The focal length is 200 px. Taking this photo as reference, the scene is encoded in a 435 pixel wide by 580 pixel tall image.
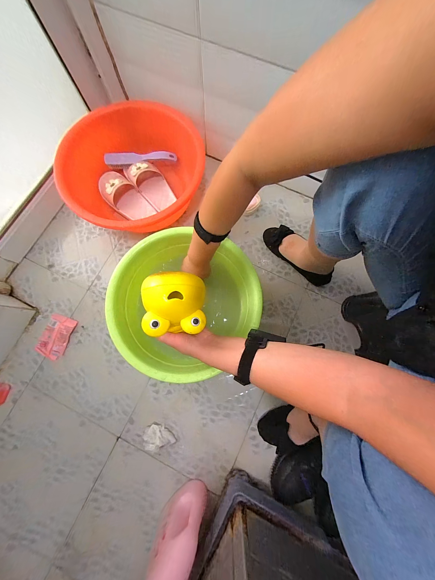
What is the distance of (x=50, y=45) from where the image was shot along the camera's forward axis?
0.457 metres

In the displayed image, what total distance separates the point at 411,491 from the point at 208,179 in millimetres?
777

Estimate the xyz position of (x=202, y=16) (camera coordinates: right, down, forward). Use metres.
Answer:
(-0.030, -0.544, 0.399)

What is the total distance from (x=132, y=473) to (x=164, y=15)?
1.068m

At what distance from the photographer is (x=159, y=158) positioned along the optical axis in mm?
660

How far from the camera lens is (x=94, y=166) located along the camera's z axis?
673 mm

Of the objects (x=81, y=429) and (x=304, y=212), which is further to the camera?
(x=304, y=212)

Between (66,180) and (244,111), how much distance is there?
57.0 centimetres

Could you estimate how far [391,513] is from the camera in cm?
15.9

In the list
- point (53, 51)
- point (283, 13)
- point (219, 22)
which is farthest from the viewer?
point (53, 51)

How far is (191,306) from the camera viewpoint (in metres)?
0.325

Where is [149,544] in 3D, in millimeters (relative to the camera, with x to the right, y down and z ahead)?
(-167, 622, 490)

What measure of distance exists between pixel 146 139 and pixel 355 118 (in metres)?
0.699

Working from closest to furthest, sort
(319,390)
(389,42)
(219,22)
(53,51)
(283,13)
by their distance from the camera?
(389,42)
(319,390)
(283,13)
(219,22)
(53,51)

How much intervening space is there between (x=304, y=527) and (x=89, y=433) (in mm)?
562

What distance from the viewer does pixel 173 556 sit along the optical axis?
0.374 meters

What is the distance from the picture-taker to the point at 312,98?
0.173m

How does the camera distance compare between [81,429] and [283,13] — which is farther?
[81,429]

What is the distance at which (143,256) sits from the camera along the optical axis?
509 mm

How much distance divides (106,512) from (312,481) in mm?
511

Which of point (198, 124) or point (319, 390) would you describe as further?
point (198, 124)

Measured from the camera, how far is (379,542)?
0.154 m

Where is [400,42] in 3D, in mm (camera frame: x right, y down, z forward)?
(109, -147, 119)
